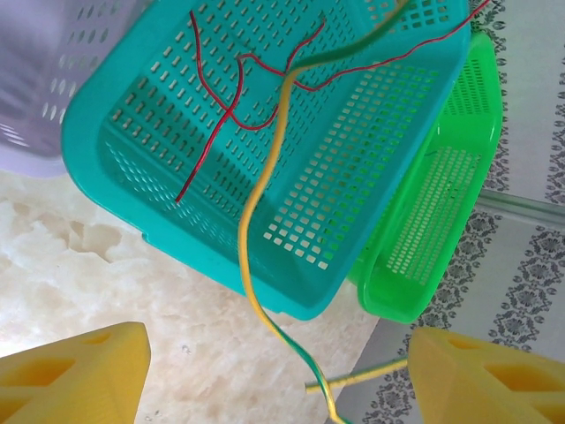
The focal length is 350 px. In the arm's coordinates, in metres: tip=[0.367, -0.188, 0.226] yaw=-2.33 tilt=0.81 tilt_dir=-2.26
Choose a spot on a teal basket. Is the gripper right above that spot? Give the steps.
Teal basket: at (138, 125)
Going straight down, the gripper lands at: (49, 178)
Offset right in the image: about 0.064 m
Offset up in the image: about 0.028 m
Image right, in the arm's axes = (cos(yaw), sin(yaw)) = (cos(-2.33), sin(-2.33)) = (-0.688, -0.725)
Image up, in the arm's axes = (-sin(yaw), cos(yaw)) = (0.725, -0.688)
Move = offset right * image right + offset up * image up = 0.064 * (-0.688, -0.725) + 0.028 * (0.725, -0.688) = (-0.024, -0.066) m
Goal = tip + move = (0.367, -0.188) + (-0.024, -0.066) = (0.343, -0.254) m
Length of the move = sqrt((-0.024)^2 + (-0.066)^2) = 0.070 m
Lined up (within 0.02 m)? 0.070 >= 0.02, so no
